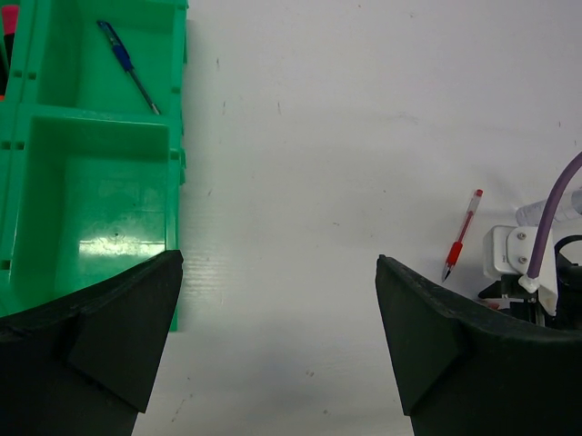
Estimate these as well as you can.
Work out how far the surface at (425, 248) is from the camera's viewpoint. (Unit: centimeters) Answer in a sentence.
From where the picture was taken, the surface at (425, 248) is about 42.7 cm away.
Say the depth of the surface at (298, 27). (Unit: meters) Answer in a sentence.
The estimated depth of the surface at (298, 27) from the camera is 0.453 m.
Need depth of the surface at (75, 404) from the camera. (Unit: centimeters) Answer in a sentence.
In camera coordinates, the surface at (75, 404) has a depth of 7.8 cm.
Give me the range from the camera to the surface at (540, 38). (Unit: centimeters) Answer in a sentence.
The camera sees the surface at (540, 38) at a depth of 56.7 cm.
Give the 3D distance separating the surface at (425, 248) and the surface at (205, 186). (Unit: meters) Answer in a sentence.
The estimated distance from the surface at (205, 186) to the surface at (425, 248) is 0.265 m.
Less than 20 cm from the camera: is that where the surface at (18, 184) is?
No
